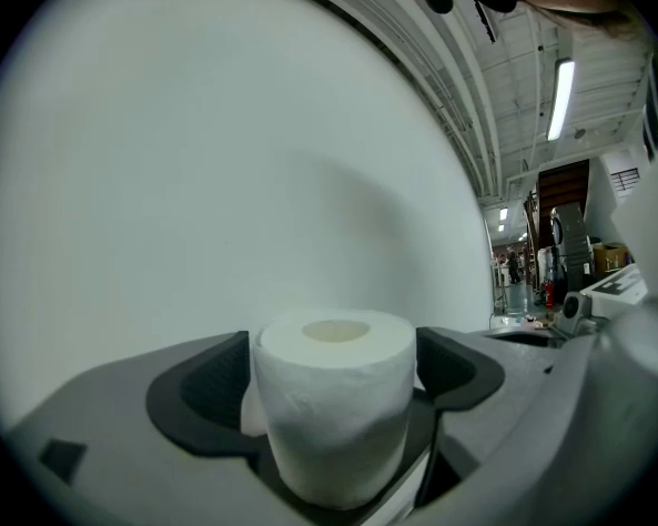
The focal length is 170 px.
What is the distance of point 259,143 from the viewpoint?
14.6 centimetres

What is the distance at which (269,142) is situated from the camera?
153 mm

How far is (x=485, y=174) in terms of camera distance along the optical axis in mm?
1694

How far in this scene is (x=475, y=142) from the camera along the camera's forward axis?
1193 millimetres

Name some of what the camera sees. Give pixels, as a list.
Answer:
- roll (336, 398)

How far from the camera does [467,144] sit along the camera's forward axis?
4.149ft

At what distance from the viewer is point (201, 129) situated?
109mm

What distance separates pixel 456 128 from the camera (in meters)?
0.98

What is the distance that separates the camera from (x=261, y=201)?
0.15 m
